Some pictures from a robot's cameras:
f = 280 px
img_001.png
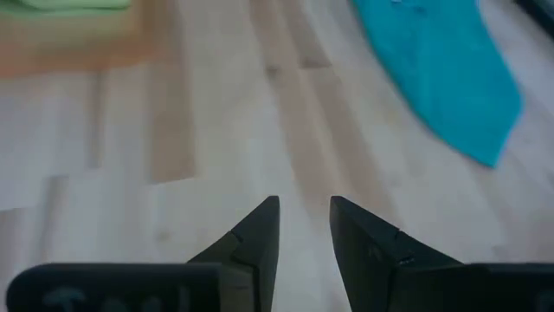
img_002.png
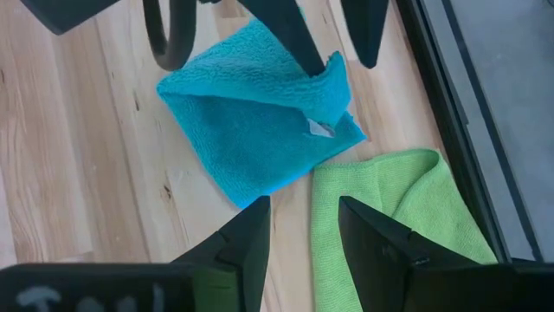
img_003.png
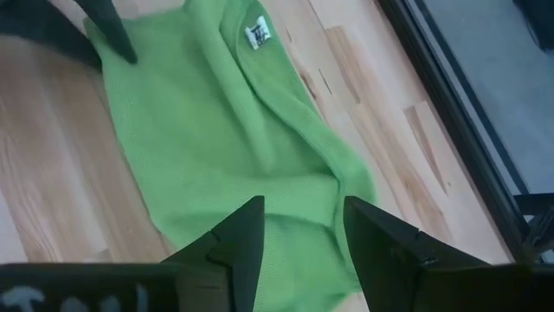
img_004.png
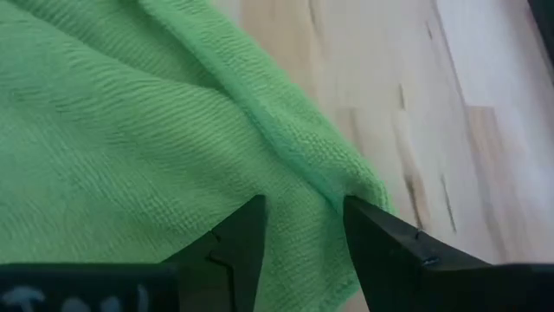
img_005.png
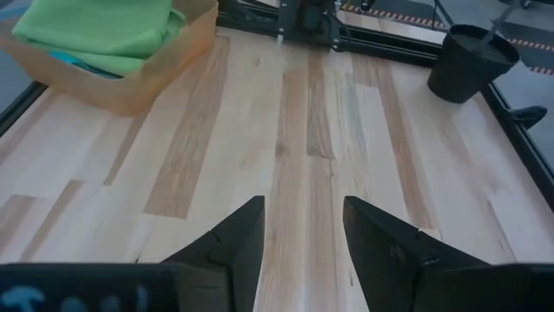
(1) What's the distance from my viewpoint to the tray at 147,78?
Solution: Around 0.356m.
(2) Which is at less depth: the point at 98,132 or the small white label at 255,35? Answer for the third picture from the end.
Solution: The point at 98,132 is nearer.
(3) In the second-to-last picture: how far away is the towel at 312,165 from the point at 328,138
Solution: Approximately 0.013m.
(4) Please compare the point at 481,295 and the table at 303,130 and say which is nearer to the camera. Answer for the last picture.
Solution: That's the point at 481,295.
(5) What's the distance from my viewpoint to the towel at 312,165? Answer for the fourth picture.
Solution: Roughly 0.110m from the viewpoint.
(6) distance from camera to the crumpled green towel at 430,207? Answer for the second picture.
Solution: 0.291m, roughly.
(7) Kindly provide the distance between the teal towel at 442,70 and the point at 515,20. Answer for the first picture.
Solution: Close to 0.179m.
